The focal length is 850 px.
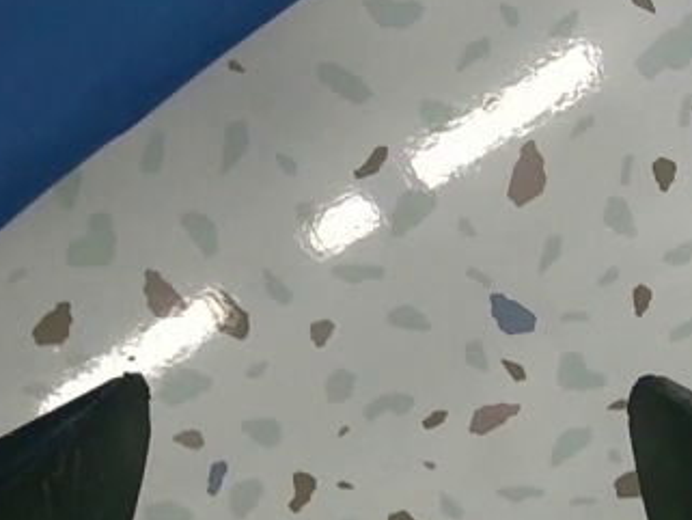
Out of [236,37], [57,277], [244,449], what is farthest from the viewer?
[244,449]

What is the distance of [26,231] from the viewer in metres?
0.288

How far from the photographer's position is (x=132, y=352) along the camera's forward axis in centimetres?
30.7

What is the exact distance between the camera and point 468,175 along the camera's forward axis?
28.9cm

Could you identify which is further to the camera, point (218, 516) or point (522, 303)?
point (218, 516)

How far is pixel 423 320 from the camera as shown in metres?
0.308

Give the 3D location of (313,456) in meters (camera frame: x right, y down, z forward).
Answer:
(-0.012, 0.076, 0.327)

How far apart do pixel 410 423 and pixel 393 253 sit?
0.232 ft

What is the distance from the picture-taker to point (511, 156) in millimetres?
287

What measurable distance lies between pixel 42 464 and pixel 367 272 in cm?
20.0

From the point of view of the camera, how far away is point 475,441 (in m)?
0.328

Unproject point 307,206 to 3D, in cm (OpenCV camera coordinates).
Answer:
(-1.3, -1.8, 29.0)

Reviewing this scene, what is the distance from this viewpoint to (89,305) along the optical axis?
29.9 centimetres

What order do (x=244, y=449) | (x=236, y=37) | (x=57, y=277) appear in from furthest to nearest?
(x=244, y=449), (x=57, y=277), (x=236, y=37)

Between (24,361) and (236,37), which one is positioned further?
(24,361)

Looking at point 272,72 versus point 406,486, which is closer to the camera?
point 272,72

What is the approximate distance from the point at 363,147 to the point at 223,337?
0.085 m

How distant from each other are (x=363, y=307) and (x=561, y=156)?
8.7 centimetres

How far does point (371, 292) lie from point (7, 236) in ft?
0.407

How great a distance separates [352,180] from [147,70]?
2.89 inches

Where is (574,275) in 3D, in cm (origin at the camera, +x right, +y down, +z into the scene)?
(8.3, 0.6, 30.4)

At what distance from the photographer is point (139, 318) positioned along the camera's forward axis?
30.2 centimetres

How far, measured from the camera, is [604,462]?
1.101 ft
